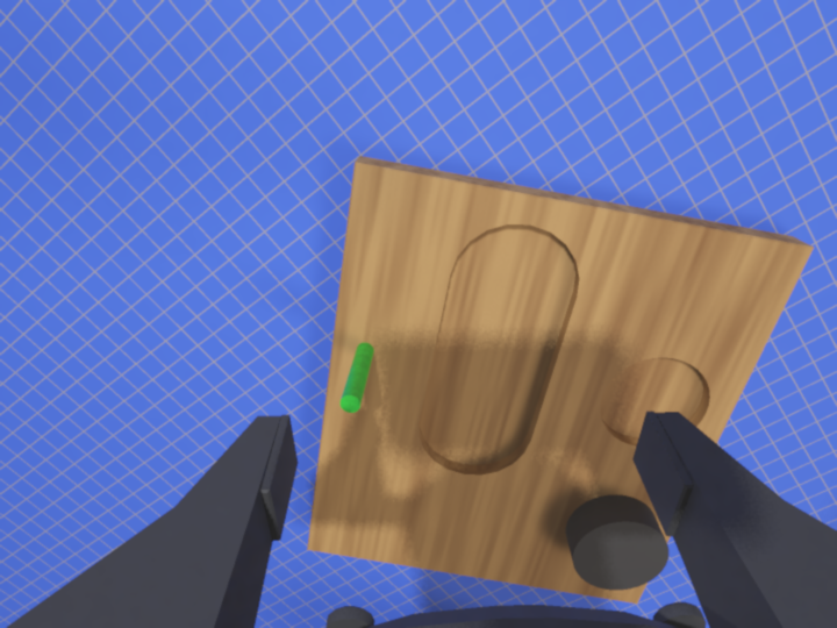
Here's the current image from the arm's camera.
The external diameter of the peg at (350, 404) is 0.6cm.
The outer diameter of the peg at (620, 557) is 3.5cm.
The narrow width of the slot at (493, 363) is 4.2cm.
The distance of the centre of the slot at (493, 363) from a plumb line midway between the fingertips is 3.0cm.
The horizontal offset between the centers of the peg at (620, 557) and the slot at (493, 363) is 8.9cm.
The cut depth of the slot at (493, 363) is 0.6cm.
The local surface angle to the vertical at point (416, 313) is 90°.
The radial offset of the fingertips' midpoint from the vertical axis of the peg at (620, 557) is 11.9cm.
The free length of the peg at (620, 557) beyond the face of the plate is 1.4cm.
